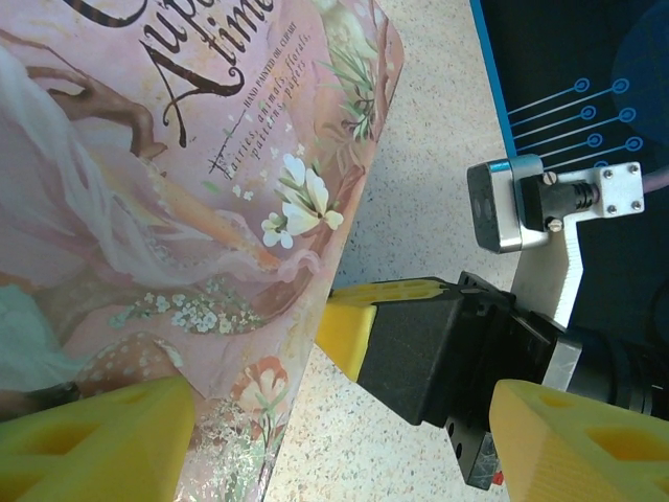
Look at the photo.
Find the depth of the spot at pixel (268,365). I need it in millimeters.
Roughly 128 mm.
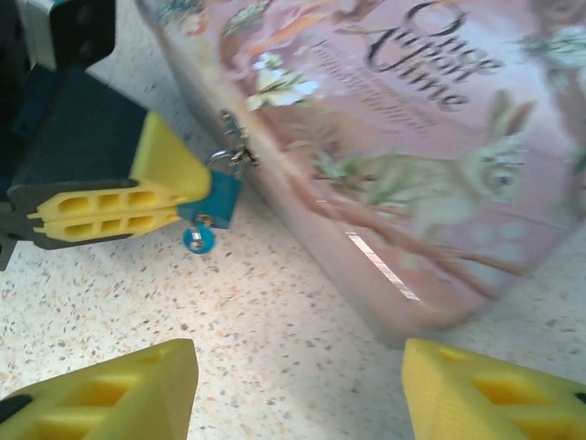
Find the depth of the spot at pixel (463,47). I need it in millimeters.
Roughly 163 mm.
